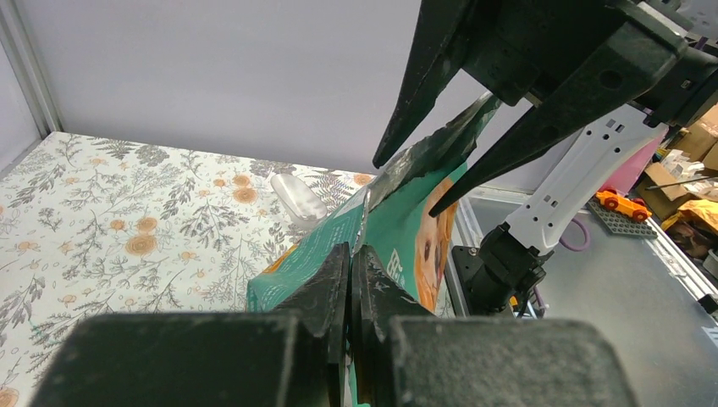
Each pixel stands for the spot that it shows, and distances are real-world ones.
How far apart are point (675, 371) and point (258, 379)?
77.5 cm

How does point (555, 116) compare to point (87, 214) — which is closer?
point (555, 116)

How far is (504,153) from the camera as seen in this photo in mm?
167

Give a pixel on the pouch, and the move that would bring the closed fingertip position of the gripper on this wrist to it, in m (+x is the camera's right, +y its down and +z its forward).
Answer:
(399, 247), offset (0.022, 0.002, 0.042)

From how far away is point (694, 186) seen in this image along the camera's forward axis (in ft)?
7.518

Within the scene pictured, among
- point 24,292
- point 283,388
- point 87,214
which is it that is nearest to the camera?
point 283,388

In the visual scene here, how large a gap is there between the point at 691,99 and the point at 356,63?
46.5 cm

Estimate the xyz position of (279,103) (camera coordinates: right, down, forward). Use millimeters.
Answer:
(-151, -193, 680)

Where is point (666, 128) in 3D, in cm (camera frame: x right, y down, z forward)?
(30.7, -7.9, 36.1)

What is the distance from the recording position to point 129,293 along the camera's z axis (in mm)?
467

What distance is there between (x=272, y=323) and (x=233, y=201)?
0.633 meters

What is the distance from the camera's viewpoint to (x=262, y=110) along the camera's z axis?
686mm

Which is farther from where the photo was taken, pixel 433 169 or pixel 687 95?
pixel 687 95

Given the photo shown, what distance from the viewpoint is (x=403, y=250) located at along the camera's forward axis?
0.197m

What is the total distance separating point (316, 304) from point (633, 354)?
0.695m

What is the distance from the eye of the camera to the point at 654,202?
2452 millimetres

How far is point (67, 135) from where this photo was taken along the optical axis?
662 mm

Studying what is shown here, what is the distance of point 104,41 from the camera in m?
0.589
